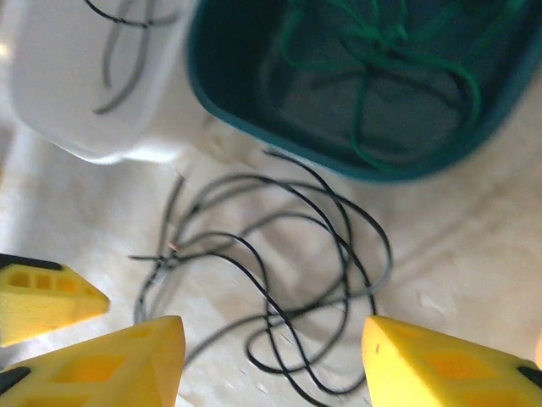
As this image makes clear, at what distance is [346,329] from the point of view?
0.204m

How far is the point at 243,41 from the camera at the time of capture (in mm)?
213

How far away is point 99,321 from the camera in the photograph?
29.2 cm

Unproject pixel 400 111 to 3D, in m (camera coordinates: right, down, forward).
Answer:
(0.076, -0.056, 0.195)

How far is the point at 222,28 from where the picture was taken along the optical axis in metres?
0.194

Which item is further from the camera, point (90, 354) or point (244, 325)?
point (244, 325)

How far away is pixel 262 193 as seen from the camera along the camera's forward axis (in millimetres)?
233

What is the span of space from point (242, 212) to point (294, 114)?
0.076 metres

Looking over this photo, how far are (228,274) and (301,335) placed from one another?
0.066 metres

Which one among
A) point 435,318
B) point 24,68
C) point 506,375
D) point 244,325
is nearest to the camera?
point 506,375

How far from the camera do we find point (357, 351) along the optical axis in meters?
0.200

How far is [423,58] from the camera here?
0.620 feet

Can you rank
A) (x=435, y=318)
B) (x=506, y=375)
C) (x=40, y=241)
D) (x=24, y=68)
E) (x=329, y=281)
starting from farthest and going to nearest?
(x=40, y=241)
(x=24, y=68)
(x=329, y=281)
(x=435, y=318)
(x=506, y=375)

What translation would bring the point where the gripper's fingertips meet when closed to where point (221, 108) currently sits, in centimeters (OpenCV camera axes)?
(-2.7, -8.8, 8.3)

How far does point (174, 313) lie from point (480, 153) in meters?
0.233

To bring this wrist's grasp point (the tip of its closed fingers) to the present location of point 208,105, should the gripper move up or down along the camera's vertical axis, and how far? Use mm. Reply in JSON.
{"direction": "up", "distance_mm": 88}

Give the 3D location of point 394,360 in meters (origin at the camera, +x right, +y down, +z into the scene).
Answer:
(0.027, 0.034, 0.072)

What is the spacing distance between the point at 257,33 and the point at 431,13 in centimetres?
10.6

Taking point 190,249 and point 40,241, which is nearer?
point 190,249

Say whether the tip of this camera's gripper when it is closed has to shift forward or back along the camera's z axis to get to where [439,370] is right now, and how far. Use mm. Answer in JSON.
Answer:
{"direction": "back", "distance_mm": 23}

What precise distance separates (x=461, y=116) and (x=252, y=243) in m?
0.149

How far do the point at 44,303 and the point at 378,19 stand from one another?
25.9cm

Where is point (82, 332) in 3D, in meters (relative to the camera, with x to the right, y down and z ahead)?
(-0.171, 0.114, 0.300)

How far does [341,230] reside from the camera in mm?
209

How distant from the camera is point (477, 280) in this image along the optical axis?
0.177 metres

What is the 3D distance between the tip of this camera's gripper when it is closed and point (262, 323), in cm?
14.1
